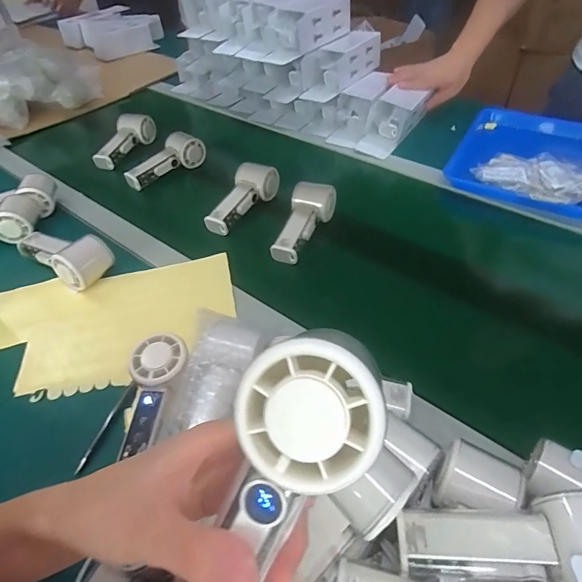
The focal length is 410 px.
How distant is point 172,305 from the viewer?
53.9 cm

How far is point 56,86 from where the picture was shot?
3.156 ft

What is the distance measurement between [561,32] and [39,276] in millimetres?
2580

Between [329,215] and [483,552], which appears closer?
[483,552]

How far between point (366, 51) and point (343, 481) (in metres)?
0.94

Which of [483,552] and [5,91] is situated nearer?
[483,552]

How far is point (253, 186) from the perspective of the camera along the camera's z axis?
66.9cm

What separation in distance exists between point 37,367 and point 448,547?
460 millimetres

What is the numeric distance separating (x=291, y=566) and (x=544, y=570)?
189mm

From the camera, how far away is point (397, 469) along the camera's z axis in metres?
0.29

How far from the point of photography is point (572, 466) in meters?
0.32

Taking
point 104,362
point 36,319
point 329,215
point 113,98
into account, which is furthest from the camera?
point 113,98

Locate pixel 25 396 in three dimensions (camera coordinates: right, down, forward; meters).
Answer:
(-0.292, 0.115, 0.460)

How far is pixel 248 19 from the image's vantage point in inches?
33.92

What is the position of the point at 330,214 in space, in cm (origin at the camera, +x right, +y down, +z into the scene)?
(6.3, -12.3, 64.1)

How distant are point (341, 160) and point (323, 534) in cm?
76.8

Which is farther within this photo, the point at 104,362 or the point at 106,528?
the point at 104,362

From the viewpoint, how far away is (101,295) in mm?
558

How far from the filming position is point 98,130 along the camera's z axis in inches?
40.68

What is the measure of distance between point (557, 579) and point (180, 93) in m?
1.16

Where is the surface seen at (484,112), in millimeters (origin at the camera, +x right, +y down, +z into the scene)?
(414, -383, 843)

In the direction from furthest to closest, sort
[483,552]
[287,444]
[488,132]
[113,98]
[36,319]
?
[113,98] → [488,132] → [36,319] → [483,552] → [287,444]

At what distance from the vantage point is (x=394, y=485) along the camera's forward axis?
0.28 m
